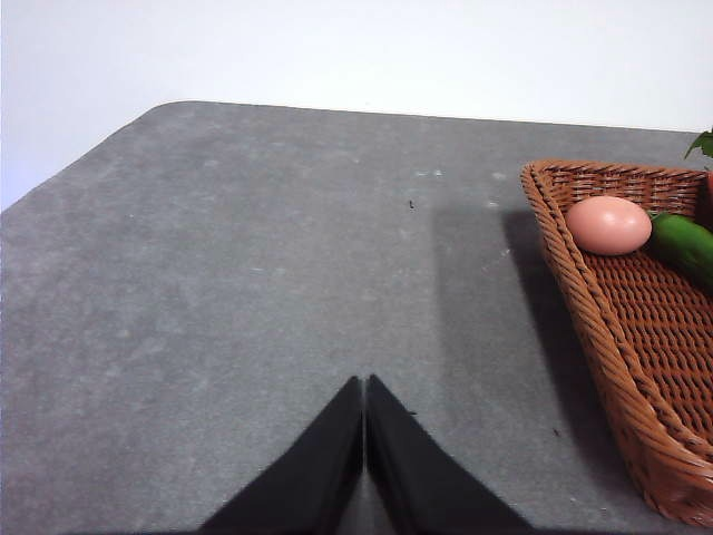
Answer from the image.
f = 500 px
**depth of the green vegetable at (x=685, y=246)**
358mm

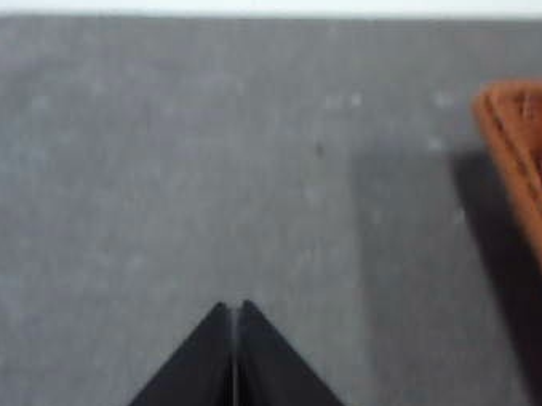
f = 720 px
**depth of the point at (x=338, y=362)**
317mm

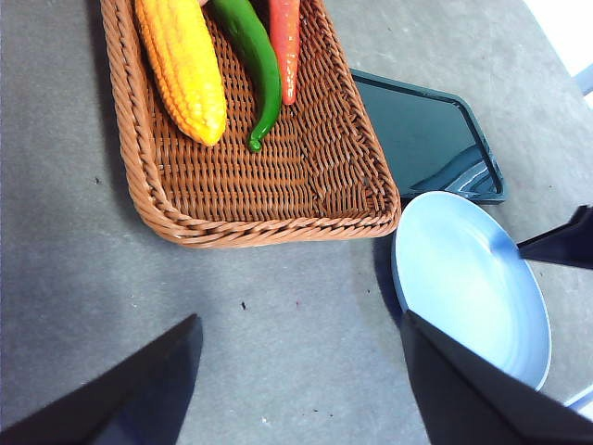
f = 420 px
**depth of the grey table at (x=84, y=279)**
241mm

